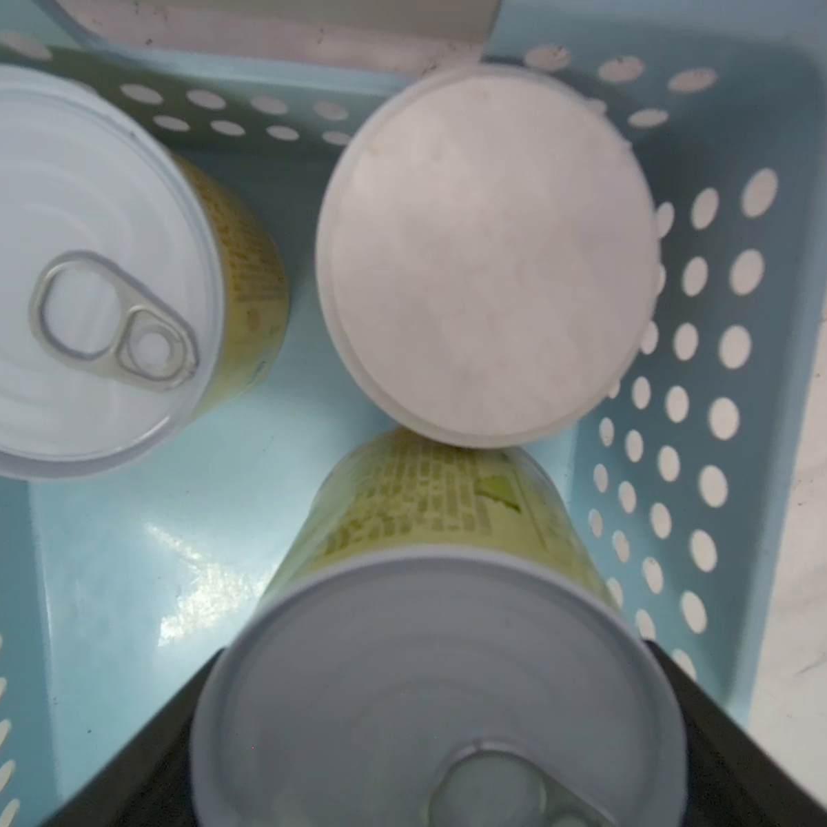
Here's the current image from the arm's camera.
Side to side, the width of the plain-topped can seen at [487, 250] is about 6.4 centimeters.
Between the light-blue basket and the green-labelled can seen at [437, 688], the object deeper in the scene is the light-blue basket.
